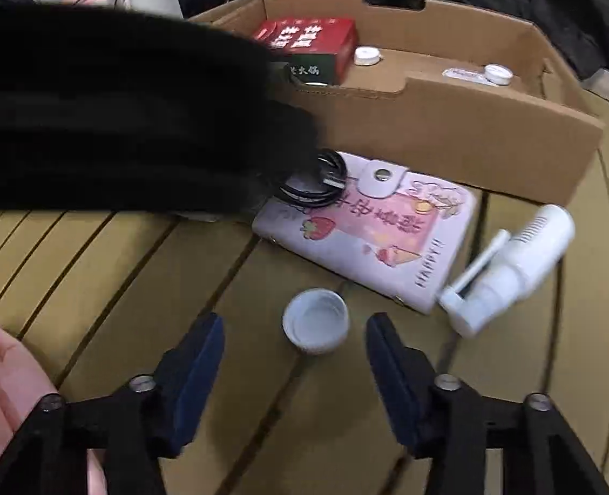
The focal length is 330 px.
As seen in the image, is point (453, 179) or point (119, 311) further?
point (453, 179)

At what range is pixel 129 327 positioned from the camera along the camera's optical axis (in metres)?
0.162

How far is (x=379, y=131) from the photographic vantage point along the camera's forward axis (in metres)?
0.183

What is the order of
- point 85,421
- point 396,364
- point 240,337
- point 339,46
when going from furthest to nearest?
point 339,46 > point 240,337 > point 396,364 > point 85,421

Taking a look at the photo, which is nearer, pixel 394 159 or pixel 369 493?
pixel 369 493

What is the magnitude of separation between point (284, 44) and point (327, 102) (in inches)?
5.72

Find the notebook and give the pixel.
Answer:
[387, 239]

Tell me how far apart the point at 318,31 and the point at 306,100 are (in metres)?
0.162

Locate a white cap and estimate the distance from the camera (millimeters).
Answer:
(316, 319), 145 millimeters

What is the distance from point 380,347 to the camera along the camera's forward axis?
99mm

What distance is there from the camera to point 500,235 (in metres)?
0.146

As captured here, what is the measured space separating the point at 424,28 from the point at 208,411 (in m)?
0.373

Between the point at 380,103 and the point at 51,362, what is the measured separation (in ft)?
0.812

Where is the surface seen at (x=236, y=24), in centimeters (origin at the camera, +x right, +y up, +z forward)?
(-7.1, 23.6, 28.9)

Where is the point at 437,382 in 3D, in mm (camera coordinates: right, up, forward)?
(35, -36, 77)

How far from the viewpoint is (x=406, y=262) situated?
14.6cm

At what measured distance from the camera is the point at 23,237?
0.216 metres

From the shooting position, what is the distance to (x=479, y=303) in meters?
0.130

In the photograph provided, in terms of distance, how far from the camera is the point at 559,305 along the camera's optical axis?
0.463 ft

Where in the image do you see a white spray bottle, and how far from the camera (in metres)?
[512, 261], 0.134 metres
